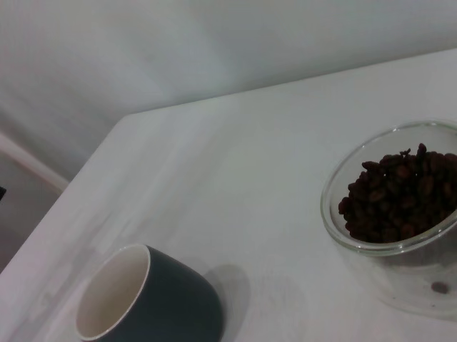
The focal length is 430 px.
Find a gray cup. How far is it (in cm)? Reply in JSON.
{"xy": [146, 303], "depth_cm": 28.4}
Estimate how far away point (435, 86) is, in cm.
37.0
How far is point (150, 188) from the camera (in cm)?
59.0
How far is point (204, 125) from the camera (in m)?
0.607
